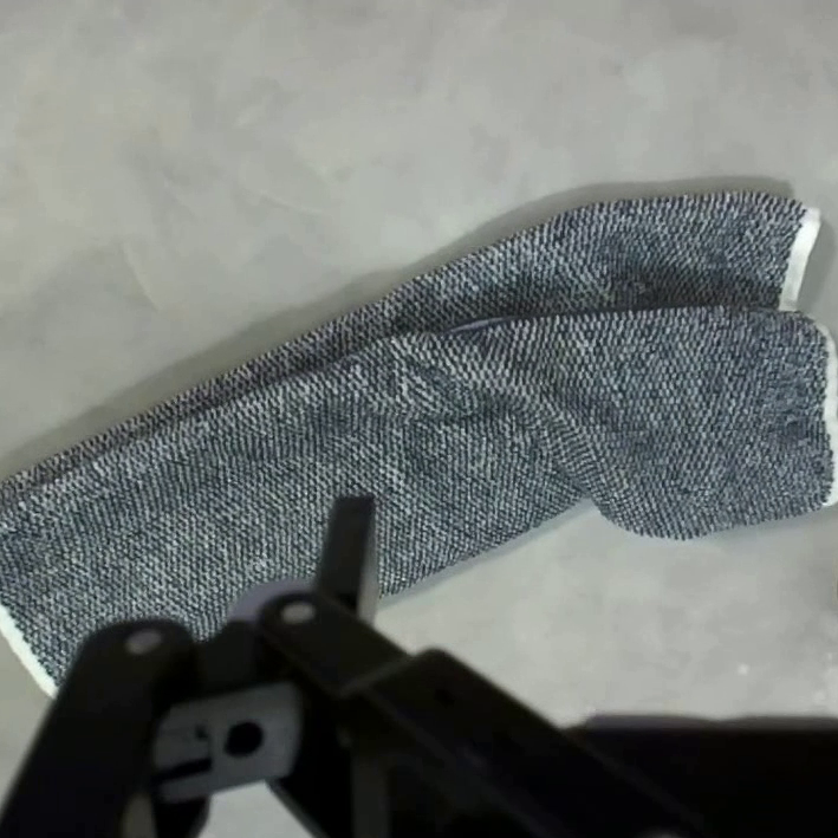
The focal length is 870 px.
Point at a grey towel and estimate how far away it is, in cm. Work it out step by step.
Pixel: (396, 437)
Endpoints: (358, 302), (424, 582)
Size in the image = sqrt((424 - 358)**2 + (582 - 302)**2) = 288 px
Actual size ~ 13.8 cm
Depth = focal length * actual size / size in the image = 870 * 13.8 / 288 = 41.7 cm
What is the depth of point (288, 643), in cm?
10.9
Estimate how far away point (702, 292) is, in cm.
39.3
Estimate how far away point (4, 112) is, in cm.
33.6
